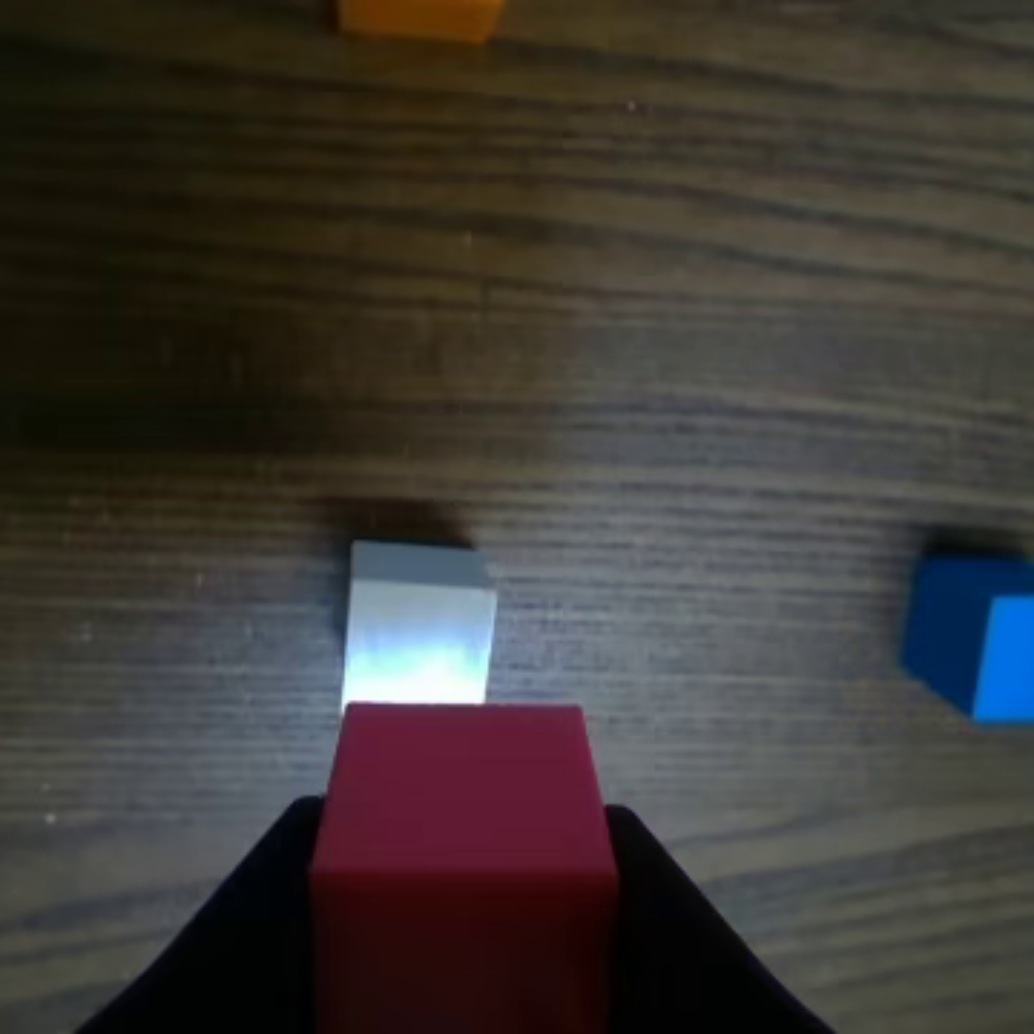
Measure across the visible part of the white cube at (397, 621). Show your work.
Actual size ≈ 2.6 cm
Endpoints: (346, 621), (492, 621)
Apparent size = 492 − 346 = 146 px
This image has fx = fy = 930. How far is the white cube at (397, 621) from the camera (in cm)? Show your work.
Depth = focal length × actual size / apparent size = 930 × 2.6 / 146 = 16.6 cm
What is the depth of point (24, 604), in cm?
18.3
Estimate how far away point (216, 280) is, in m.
0.172
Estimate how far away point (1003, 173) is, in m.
0.183
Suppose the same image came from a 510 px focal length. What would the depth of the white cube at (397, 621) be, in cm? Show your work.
Depth = focal length × actual size / apparent size = 510 × 2.6 / 146 = 9.1 cm
